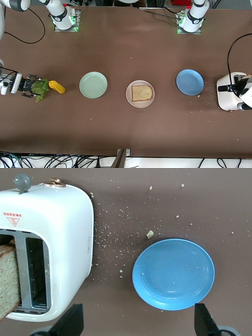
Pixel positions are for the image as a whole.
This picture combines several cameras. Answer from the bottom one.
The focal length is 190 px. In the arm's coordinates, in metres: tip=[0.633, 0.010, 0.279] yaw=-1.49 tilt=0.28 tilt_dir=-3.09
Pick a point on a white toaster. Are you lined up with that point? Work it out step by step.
White toaster: pixel (52, 239)
Going straight down, the gripper lands at: (147, 218)
Error right in the image ≈ -0.136 m
Error up in the image ≈ 0.016 m (measured parallel to the ground, though from here the point appears below the landing spot)
Image right, in the arm's axes = (cos(yaw), sin(yaw)) = (cos(-1.49), sin(-1.49)) = (0.081, -0.997)
Image up, in the arm's axes = (-sin(yaw), cos(yaw)) = (0.997, 0.081)
Move = error right * image right + error up * image up = -0.136 * (0.081, -0.997) + 0.016 * (0.997, 0.081) = (0.005, 0.137) m
New position = tip + move = (0.633, 0.010) + (0.005, 0.137) = (0.638, 0.147) m
Length of the move = sqrt(0.005^2 + 0.137^2) = 0.137 m
Lined up (within 0.02 m)? 0.137 >= 0.02, so no
